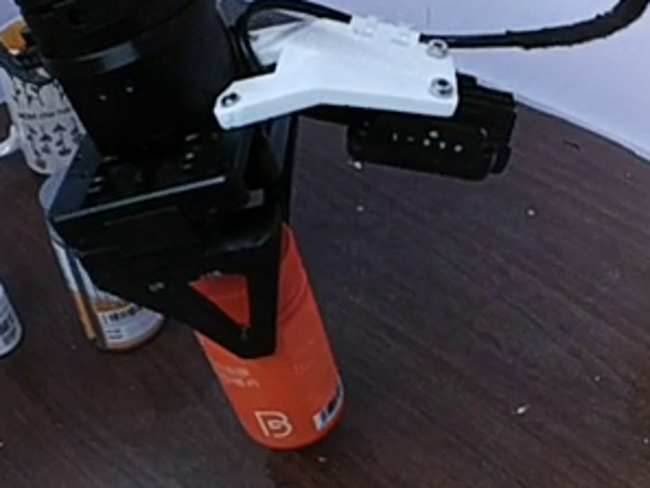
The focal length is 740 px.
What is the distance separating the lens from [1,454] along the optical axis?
1.256ft

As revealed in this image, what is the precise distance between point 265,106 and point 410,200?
1.060 feet

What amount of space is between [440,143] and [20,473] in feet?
0.96

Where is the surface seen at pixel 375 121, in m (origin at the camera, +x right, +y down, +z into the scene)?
(0.016, -0.039, 0.235)

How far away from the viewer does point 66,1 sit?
191 mm

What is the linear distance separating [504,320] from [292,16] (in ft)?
0.83

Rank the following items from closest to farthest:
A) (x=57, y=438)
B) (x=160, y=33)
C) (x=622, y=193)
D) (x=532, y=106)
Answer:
(x=160, y=33) → (x=57, y=438) → (x=622, y=193) → (x=532, y=106)

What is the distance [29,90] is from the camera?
1.727 ft

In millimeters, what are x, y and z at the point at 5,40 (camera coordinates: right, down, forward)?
(-253, -166, 543)

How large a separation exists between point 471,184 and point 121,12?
39.1cm

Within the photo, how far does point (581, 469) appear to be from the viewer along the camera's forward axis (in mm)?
359

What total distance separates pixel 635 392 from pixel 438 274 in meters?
0.15

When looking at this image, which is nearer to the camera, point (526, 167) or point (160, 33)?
point (160, 33)

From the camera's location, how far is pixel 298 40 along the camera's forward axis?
24.6 centimetres

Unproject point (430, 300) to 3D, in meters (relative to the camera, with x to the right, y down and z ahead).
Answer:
(0.065, 0.035, 0.460)

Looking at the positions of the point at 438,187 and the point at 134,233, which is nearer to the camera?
the point at 134,233

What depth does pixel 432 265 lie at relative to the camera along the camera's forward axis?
484 mm

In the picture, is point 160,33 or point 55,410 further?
point 55,410

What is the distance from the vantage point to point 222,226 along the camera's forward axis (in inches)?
9.24

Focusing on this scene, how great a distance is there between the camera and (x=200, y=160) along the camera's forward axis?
0.718ft

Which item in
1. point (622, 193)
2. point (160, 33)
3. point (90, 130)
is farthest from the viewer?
point (622, 193)

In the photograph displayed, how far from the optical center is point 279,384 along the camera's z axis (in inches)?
12.62

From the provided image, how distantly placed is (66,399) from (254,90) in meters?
0.26
